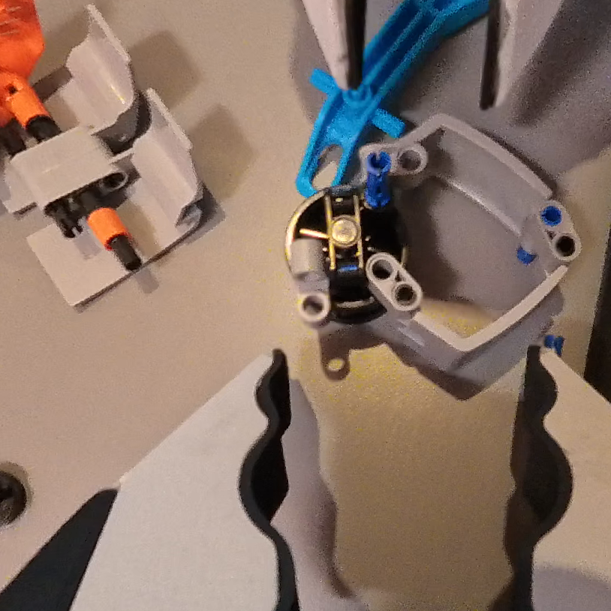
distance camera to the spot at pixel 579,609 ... 2.4in
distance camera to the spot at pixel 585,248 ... 6.3in
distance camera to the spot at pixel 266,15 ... 7.7in
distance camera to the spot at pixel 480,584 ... 5.6in
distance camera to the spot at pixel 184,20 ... 7.9in
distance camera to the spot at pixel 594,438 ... 3.6in
